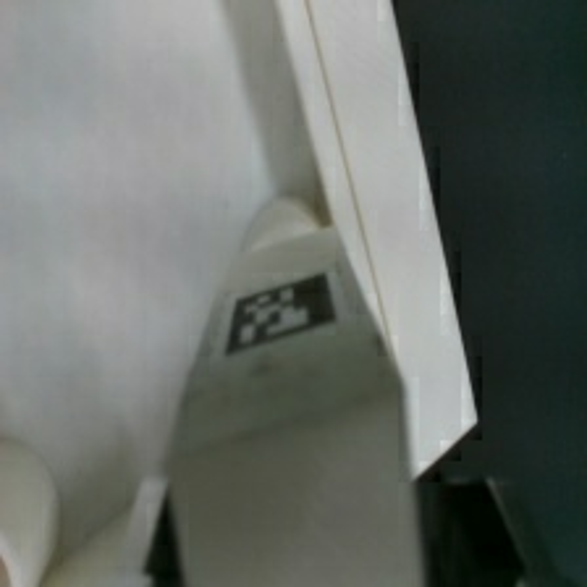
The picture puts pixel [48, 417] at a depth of 14.8 centimeters.
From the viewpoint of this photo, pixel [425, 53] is 14.3 centimeters away.
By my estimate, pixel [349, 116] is 11.7 centimeters from the camera.
